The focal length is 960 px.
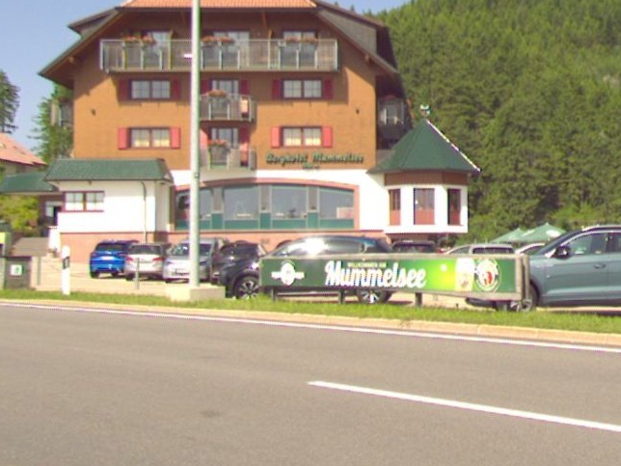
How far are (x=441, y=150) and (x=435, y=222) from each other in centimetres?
444

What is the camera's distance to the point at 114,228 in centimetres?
5975

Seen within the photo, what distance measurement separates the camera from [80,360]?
1159cm

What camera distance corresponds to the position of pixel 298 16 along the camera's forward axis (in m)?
59.8

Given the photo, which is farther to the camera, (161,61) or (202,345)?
(161,61)

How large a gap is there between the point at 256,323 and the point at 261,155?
4489 cm

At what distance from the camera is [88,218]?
59981 mm

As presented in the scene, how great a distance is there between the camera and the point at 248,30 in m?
60.3

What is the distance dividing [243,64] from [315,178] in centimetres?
783

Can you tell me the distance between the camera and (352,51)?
5909 centimetres

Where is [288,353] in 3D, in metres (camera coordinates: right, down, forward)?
(-0.22, 1.34, 11.29)

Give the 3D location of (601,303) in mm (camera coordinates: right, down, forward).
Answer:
(4744, 1141, 15282)

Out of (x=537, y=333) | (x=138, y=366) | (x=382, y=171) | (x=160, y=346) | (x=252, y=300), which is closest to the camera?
(x=138, y=366)

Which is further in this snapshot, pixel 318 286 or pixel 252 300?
pixel 252 300

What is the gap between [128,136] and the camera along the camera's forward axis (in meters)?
61.3

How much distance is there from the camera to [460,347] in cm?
1129

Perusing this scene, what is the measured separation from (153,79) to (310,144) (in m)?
10.1

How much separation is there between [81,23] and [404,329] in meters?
53.0

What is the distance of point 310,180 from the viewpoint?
5956 cm

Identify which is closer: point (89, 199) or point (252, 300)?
point (252, 300)

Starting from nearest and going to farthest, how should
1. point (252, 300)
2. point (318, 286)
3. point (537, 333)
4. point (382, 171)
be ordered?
point (537, 333), point (318, 286), point (252, 300), point (382, 171)

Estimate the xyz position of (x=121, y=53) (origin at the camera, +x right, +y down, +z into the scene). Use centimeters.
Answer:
(-1091, -1037, 5955)

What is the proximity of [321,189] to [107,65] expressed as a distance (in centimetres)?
1435
